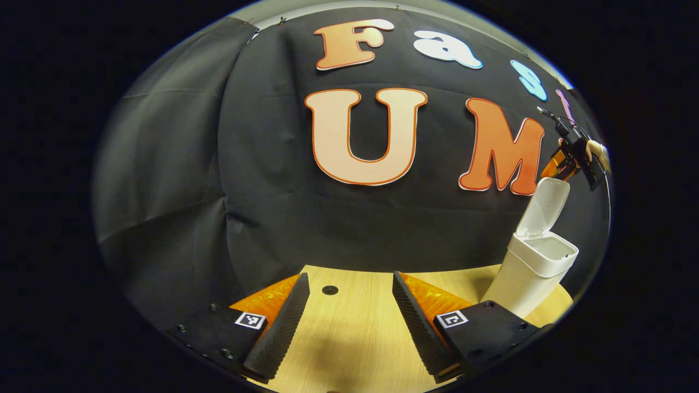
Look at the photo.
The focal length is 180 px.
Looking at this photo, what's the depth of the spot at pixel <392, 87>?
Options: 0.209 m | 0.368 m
0.368 m
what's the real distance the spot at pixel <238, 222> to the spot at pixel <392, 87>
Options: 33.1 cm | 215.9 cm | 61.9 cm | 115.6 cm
61.9 cm
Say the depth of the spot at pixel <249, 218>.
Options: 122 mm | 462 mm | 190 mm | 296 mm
462 mm
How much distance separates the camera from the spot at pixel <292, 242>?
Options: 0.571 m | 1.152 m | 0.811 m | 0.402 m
0.571 m
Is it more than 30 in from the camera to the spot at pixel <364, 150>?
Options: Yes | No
No
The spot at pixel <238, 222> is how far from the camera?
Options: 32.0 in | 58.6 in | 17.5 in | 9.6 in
17.5 in
